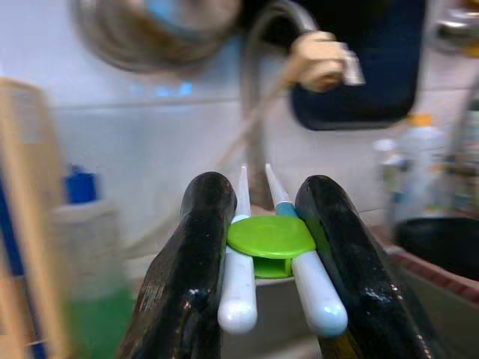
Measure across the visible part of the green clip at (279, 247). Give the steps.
Real size ≈ 2.2 cm
Endpoints: (230, 247), (315, 247)
Size in the image = 315 - 230 = 85 px
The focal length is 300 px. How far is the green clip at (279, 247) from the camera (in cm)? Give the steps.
Depth = focal length × real size / size in the image = 300 × 2.2 / 85 = 7.8 cm
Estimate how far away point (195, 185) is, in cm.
9.6
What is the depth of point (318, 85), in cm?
33.1
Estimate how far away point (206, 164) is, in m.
0.486
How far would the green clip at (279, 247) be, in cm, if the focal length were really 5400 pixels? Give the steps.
Depth = focal length × real size / size in the image = 5400 × 2.2 / 85 = 139.8 cm
